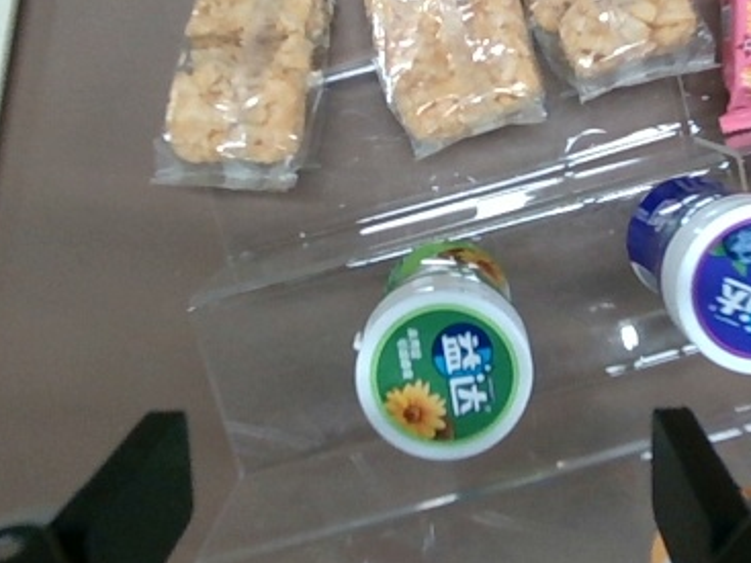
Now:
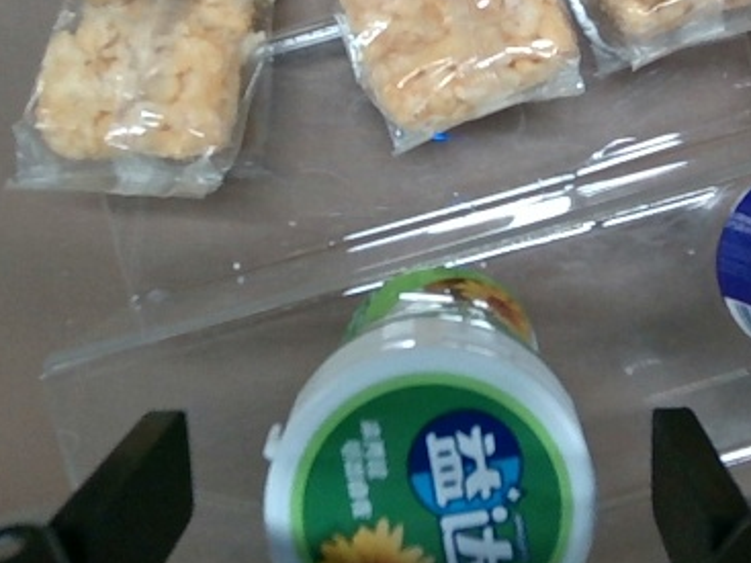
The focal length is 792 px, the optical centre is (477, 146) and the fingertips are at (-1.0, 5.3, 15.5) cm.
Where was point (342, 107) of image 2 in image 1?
[376, 120]
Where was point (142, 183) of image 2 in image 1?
[242, 180]
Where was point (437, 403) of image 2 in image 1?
[447, 320]
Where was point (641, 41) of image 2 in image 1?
[588, 82]
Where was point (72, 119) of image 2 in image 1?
[193, 135]
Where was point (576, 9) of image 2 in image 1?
[544, 53]
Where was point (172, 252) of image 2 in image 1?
[254, 223]
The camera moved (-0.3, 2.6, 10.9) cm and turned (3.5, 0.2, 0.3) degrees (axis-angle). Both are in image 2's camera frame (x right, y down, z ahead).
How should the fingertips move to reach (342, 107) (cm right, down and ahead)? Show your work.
In image 1: (376, 120)
Lens distortion: small
With the camera's turn undone = (376, 120) rotated by (-3.5, -0.2, -0.3) degrees = (373, 169)
Disparity in y = 169 - 107 = 62 px
Pixels from centre = 169 - 146 = 23 px
Depth = (focal length * move down - pixels from centre * move ahead) / disparity = (792 * 2.6 - 23 * 10.9) / 62 = (2059.2 - 250.7) / 62 = 1808.5 / 62 = 29.2 cm
Right of the camera = (x - centre x) * depth / focal length = (342 - 477) * 29.2 / 792 = -5.0 cm
Down from the camera = (y - centre y) * depth / focal length = (107 - 146) * 29.2 / 792 = -1.4 cm
Offset = (right, down, depth) - fingertips = (-5.0, -1.4, 29.2) - (-1.0, 5.3, 15.5) = (-4.0, -6.7, 13.7) cm
Between the fingers? no
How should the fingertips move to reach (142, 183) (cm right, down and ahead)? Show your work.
In image 1: (242, 180)
Lens distortion: small
With the camera's turn undone = (242, 180) rotated by (-3.5, -0.2, -0.3) degrees = (238, 230)
Disparity in x = 238 - 142 = 96 px
Pixels from centre = 238 - 477 = -239 px
Depth = (focal length * move right - pixels from centre * move ahead) / disparity = (792 * (-0.3) - (-239) * 10.9) / 96 = (-237.6 - (-2605.1)) / 96 = 2367.5 / 96 = 24.7 cm
Right of the camera = (x - centre x) * depth / focal length = (142 - 477) * 24.7 / 792 = -10.4 cm
Down from the camera = (y - centre y) * depth / focal length = (183 - 146) * 24.7 / 792 = 1.2 cm
Offset = (right, down, depth) - fingertips = (-10.4, 1.2, 24.7) - (-1.0, 5.3, 15.5) = (-9.4, -4.1, 9.2) cm
Between the fingers? no
